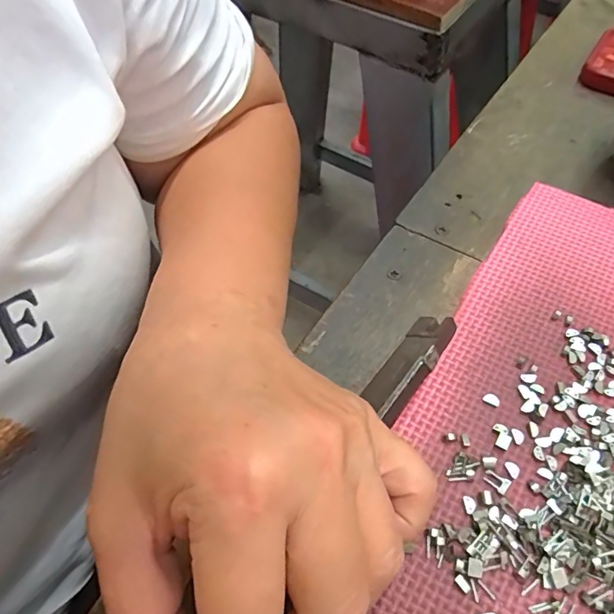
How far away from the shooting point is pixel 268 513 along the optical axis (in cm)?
11.7

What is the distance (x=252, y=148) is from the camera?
0.923 feet

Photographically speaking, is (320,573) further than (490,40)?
No

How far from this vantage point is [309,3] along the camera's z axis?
1.967 ft

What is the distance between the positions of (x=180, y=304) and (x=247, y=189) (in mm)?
94

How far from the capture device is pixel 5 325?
185mm

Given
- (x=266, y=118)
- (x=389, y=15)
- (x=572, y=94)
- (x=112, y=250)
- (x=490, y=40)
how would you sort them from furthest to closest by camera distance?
(x=490, y=40)
(x=389, y=15)
(x=572, y=94)
(x=266, y=118)
(x=112, y=250)

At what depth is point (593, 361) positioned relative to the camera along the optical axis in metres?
0.206

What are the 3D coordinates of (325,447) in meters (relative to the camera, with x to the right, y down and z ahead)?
(0.006, 0.038, 0.129)

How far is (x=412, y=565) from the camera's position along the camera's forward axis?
168mm

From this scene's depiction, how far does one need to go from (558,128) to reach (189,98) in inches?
9.89

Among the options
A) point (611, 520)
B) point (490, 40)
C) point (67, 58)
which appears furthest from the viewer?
point (490, 40)

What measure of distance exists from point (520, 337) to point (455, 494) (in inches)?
3.34

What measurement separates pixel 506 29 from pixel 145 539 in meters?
0.812

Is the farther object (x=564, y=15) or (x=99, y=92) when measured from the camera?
(x=564, y=15)

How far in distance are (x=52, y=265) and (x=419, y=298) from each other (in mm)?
167

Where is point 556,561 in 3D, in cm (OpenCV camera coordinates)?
(9.1, 9.3, 15.9)

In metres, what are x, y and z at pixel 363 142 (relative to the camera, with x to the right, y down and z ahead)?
(0.171, -0.457, 1.395)

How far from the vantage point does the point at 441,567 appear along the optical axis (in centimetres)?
16.6

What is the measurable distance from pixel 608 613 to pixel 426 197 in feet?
0.775

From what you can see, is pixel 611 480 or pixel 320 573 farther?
pixel 611 480

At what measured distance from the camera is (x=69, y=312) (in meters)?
0.201

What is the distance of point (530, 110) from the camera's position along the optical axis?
0.349m
